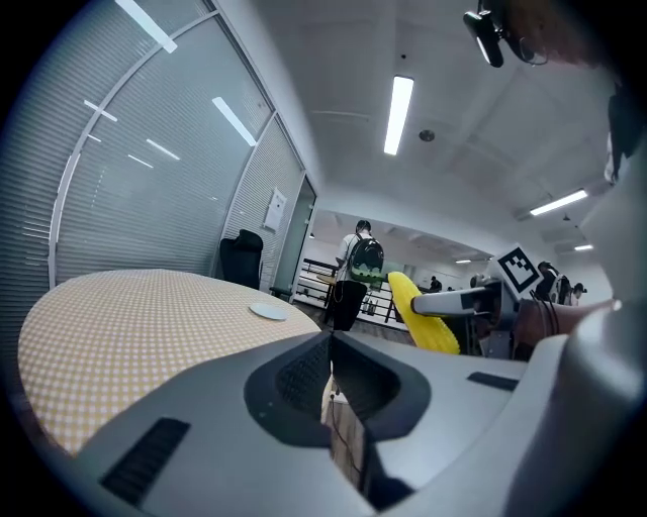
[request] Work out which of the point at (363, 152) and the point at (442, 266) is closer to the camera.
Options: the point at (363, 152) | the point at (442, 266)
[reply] the point at (363, 152)
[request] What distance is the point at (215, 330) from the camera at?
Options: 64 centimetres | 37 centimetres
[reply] 37 centimetres
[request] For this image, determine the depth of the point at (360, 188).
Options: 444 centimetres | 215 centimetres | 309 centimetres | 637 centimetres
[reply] 309 centimetres
